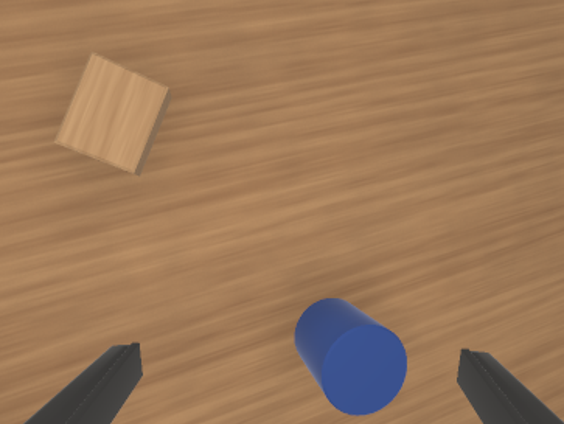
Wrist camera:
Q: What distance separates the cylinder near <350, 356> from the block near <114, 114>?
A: 14.9 cm.
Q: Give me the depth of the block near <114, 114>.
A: 16.4 cm.
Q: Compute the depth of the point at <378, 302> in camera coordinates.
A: 21.7 cm.
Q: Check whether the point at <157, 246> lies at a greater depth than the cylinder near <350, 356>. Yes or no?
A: Yes.
